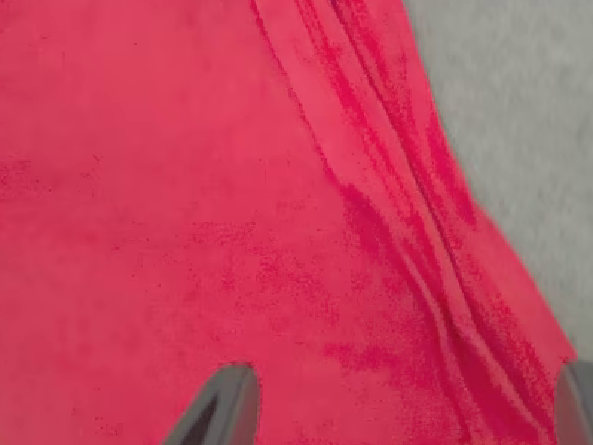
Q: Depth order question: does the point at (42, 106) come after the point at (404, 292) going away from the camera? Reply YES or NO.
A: YES.
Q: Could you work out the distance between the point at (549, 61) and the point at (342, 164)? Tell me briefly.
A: approx 0.079 m
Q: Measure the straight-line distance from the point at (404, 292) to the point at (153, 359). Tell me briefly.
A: It's about 0.080 m.
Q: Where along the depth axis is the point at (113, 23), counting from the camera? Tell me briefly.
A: Roughly 0.284 m.
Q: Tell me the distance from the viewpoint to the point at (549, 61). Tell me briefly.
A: The point at (549, 61) sits about 0.247 m away.
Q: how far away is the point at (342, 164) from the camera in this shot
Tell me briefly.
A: Around 0.246 m.
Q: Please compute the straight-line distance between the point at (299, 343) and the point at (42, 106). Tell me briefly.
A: That's roughly 0.126 m.
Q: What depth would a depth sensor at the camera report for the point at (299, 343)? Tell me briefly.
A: Close to 0.231 m.
